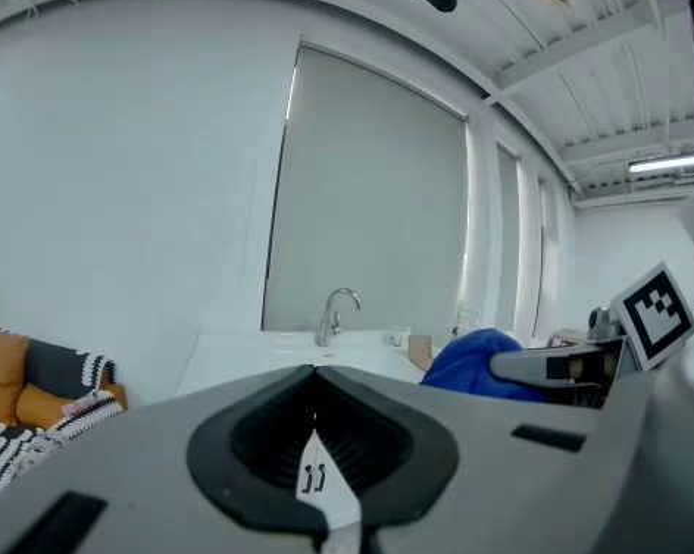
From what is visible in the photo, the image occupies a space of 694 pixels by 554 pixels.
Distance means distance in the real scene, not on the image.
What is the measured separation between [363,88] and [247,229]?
121.4cm

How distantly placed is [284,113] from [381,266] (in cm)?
98.6

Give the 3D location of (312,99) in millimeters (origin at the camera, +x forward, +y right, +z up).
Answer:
(1032, -169, 1017)

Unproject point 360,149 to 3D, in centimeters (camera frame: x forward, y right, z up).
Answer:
(119.9, 9.9, 75.5)

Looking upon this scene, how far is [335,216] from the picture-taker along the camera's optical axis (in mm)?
1162

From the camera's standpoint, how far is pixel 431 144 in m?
1.48

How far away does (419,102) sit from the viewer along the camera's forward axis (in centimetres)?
140.7

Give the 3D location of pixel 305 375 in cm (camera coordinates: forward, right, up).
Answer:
(9.9, -1.9, -4.6)

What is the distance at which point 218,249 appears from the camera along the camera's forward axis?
31.62 inches

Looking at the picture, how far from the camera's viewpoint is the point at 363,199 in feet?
4.05

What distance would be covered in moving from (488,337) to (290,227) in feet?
3.25

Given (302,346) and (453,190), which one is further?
(453,190)

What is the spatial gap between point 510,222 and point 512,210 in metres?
0.14

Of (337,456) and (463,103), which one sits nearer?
(337,456)

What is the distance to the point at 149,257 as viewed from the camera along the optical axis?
668mm

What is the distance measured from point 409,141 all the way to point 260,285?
1.35m

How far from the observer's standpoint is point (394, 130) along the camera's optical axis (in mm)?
1307

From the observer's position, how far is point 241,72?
0.74 metres

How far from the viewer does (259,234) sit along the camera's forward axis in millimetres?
884

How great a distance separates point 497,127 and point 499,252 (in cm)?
126.4

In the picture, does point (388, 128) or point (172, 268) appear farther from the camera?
point (388, 128)

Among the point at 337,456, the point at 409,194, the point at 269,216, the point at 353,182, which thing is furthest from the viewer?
the point at 409,194

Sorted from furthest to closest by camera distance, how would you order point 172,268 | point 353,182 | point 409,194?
point 409,194 > point 353,182 > point 172,268
